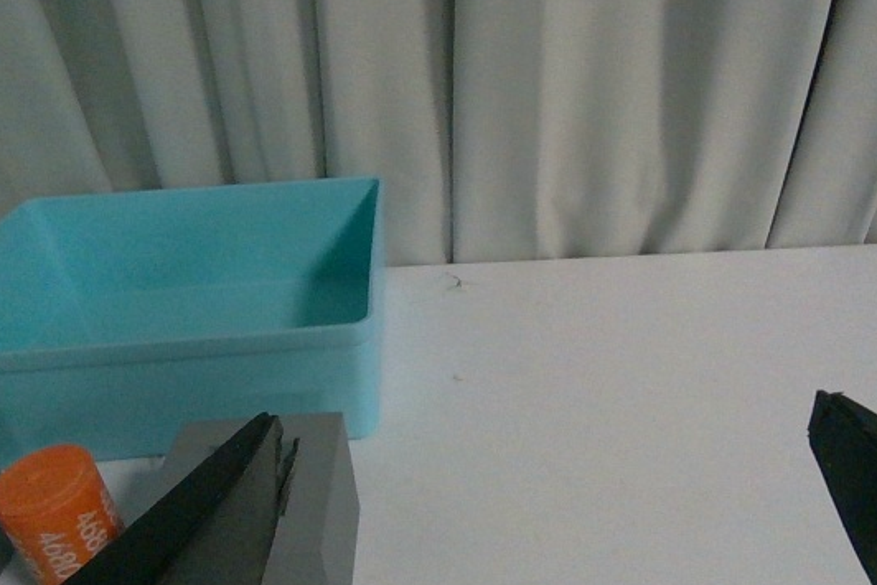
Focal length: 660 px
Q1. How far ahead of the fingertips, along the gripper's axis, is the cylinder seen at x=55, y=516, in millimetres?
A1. 135 mm

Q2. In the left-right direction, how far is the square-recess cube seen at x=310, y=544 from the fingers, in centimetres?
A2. left 7.8 cm

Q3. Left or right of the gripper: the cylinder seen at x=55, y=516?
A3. left

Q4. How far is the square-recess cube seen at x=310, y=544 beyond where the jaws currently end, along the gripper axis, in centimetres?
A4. 11.3 cm

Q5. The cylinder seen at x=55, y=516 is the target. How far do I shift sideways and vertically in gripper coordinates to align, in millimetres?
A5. left 207 mm / down 189 mm

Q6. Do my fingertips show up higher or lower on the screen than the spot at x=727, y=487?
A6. higher

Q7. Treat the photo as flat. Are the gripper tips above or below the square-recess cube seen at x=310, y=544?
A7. above

